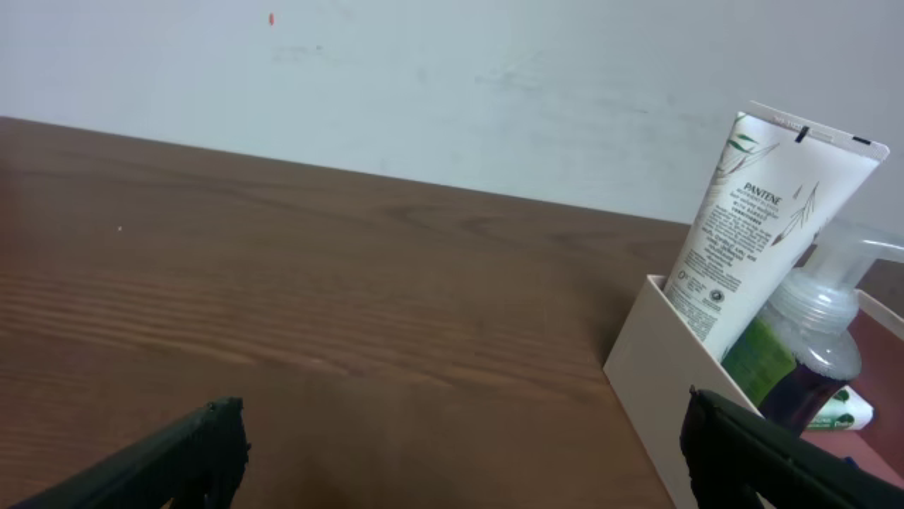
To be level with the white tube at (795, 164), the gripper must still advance 16.4 centimetres.
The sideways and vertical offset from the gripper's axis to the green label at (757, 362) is 18.6 centimetres to the right and 10.8 centimetres down.
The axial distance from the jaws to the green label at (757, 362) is 15.0 centimetres.
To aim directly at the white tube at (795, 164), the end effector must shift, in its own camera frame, up.
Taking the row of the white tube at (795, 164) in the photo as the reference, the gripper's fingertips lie below it.
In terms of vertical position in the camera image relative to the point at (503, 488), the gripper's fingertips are further up.
